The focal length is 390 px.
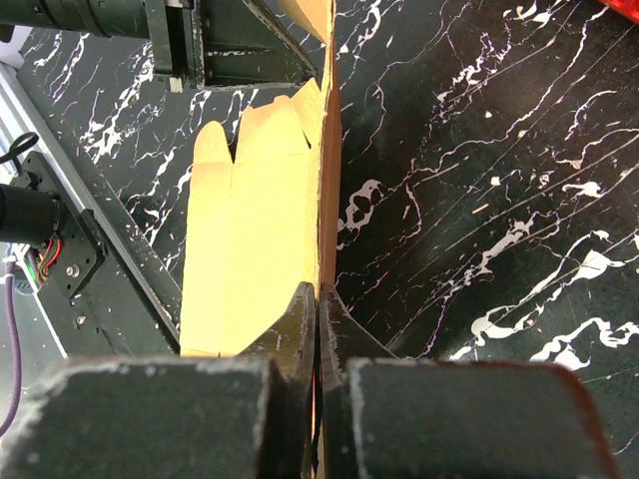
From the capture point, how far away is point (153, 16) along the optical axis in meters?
0.21

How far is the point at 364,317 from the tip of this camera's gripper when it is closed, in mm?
157

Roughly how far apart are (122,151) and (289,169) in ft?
0.80

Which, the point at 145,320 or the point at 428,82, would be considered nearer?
the point at 428,82

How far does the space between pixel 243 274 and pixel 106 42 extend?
369mm

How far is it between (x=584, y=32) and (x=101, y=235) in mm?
470

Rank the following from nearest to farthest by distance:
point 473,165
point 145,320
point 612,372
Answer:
point 612,372 < point 473,165 < point 145,320

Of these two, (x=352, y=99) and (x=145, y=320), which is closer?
(x=352, y=99)

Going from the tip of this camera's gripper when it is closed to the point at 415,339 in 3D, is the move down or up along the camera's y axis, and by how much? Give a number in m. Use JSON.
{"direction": "down", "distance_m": 0.050}

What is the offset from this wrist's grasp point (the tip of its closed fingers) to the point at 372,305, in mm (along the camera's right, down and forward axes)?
(39, 28, 148)

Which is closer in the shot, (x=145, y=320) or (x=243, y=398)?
(x=243, y=398)

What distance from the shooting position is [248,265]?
0.990 ft

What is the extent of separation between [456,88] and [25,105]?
1.815 ft

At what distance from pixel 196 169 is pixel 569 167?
28.8 centimetres

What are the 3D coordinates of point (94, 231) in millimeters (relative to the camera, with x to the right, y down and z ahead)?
(-255, -14, 432)

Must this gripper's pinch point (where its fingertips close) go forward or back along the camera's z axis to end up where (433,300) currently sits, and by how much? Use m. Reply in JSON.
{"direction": "forward", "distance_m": 0.130}

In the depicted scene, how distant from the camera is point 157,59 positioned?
22.4cm

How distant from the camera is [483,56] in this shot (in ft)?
0.92

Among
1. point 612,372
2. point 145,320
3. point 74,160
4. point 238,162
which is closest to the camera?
point 612,372

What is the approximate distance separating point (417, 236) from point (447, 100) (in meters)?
0.10

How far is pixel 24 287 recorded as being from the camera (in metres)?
0.48

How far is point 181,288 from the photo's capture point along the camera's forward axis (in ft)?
1.24

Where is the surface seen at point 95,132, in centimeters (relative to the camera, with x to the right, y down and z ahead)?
(-26.8, -13.1, 45.5)

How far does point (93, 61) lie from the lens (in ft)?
1.54

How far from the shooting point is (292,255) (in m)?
0.28

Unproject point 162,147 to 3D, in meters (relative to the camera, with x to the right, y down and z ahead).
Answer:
(-0.168, -0.101, 0.406)

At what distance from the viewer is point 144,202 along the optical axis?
0.41m
